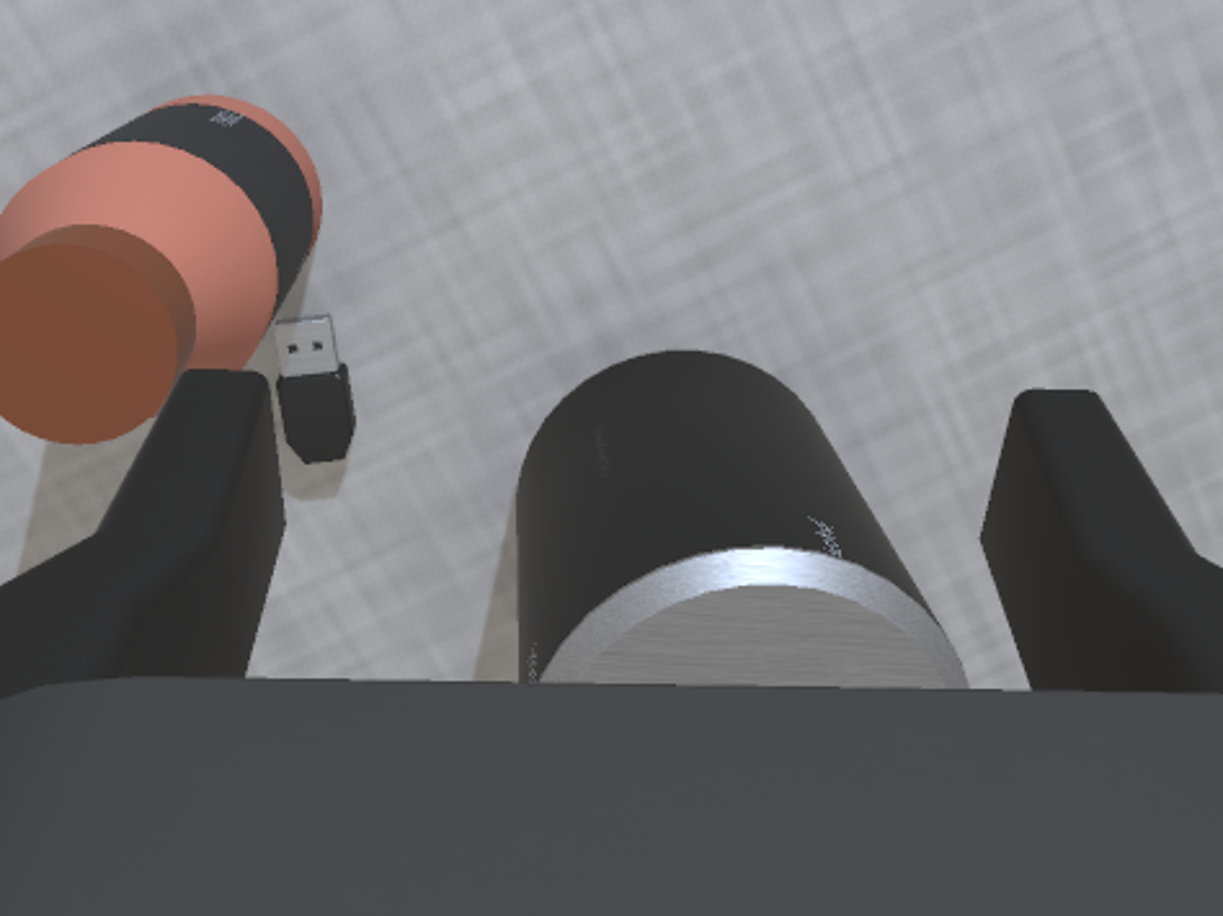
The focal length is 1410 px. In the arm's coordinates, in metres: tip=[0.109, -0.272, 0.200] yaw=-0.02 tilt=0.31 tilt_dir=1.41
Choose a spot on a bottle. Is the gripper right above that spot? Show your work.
Bottle: pixel (140, 267)
Where the gripper would land: (573, 183)
Gap right in the image: about -0.066 m
Gap up in the image: about 0.006 m (as if seen from straight overhead; perspective puts the point's pixel below the landing spot)
Image right, in the arm's axes = (cos(yaw), sin(yaw)) = (cos(-0.02), sin(-0.02)) = (1.000, -0.020)
Image up, in the arm's axes = (-sin(yaw), cos(yaw)) = (0.020, 1.000)
Move = gap right * image right + gap up * image up = -0.066 * (1.000, -0.020) + 0.006 * (0.020, 1.000) = (-0.066, 0.007) m
Goal = tip + move = (0.109, -0.272) + (-0.066, 0.007) = (0.043, -0.265) m
Length of the move = sqrt((-0.066)^2 + 0.007^2) = 0.066 m
Lined up (within 0.02 m)? 0.066 >= 0.02, so no
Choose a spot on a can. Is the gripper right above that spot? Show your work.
Can: pixel (708, 543)
Where the gripper would land: (573, 183)
Gap right in the image: about 0.018 m
Gap up in the image: about -0.038 m
Image right, in the arm's axes = (cos(yaw), sin(yaw)) = (cos(-0.02), sin(-0.02)) = (1.000, -0.020)
Image up, in the arm's axes = (-sin(yaw), cos(yaw)) = (0.020, 1.000)
Move = gap right * image right + gap up * image up = 0.018 * (1.000, -0.020) + (-0.038) * (0.020, 1.000) = (0.017, -0.038) m
Goal = tip + move = (0.109, -0.272) + (0.017, -0.038) = (0.126, -0.310) m
Length of the move = sqrt(0.017^2 + (-0.038)^2) = 0.042 m
Lined up (within 0.02 m)? 0.042 >= 0.02, so no
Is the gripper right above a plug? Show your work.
Plug: pixel (313, 390)
Where the gripper would land: (573, 183)
Gap right in the image: about -0.055 m
Gap up in the image: about -0.045 m
Image right, in the arm's axes = (cos(yaw), sin(yaw)) = (cos(-0.02), sin(-0.02)) = (1.000, -0.020)
Image up, in the arm's axes = (-sin(yaw), cos(yaw)) = (0.020, 1.000)
Move = gap right * image right + gap up * image up = -0.055 * (1.000, -0.020) + (-0.045) * (0.020, 1.000) = (-0.056, -0.044) m
Goal = tip + move = (0.109, -0.272) + (-0.056, -0.044) = (0.053, -0.316) m
Length of the move = sqrt((-0.056)^2 + (-0.044)^2) = 0.071 m
Lined up (within 0.02 m)? 0.071 >= 0.02, so no
